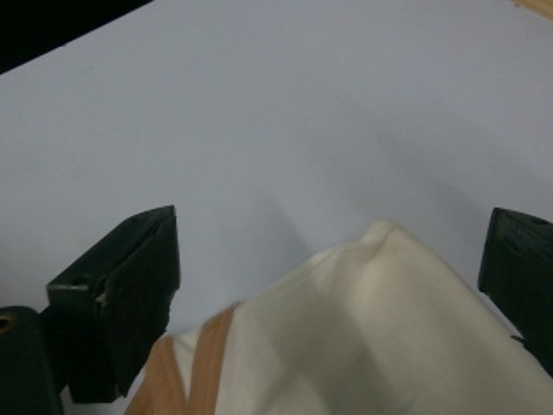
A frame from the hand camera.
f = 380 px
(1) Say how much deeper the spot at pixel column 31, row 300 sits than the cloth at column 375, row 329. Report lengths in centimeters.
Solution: 4.1 cm
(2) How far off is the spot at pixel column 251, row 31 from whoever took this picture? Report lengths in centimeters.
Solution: 25.3 cm
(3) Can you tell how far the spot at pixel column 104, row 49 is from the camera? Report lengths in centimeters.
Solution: 28.1 cm
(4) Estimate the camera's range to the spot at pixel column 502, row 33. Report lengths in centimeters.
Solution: 20.3 cm
